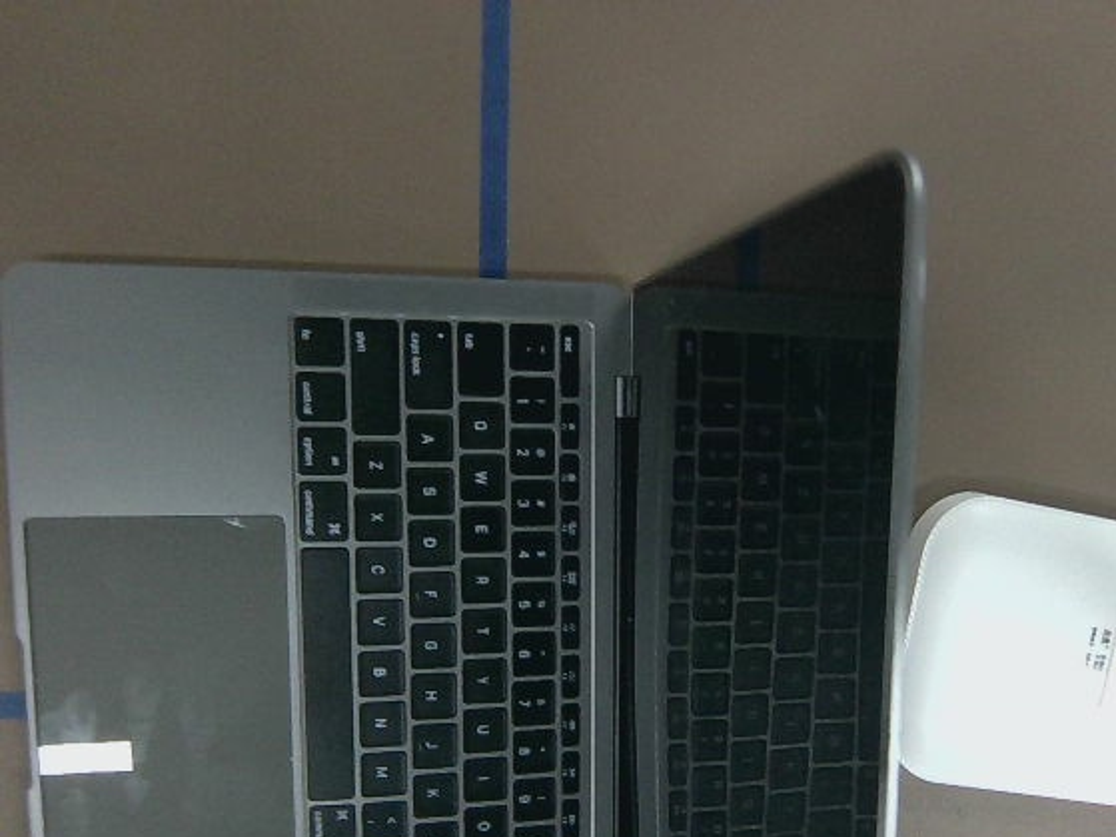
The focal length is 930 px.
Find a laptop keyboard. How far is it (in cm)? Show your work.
Position in the image: (436, 430)
Endpoints: (302, 638), (579, 638)
Apparent size = 579 - 302 = 277 px
Physical size ≈ 10.4 cm
Depth = focal length * physical size / apparent size = 930 * 10.4 / 277 = 34.9 cm
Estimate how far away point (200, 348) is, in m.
0.330
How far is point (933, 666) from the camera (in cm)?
38.7
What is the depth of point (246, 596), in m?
0.340
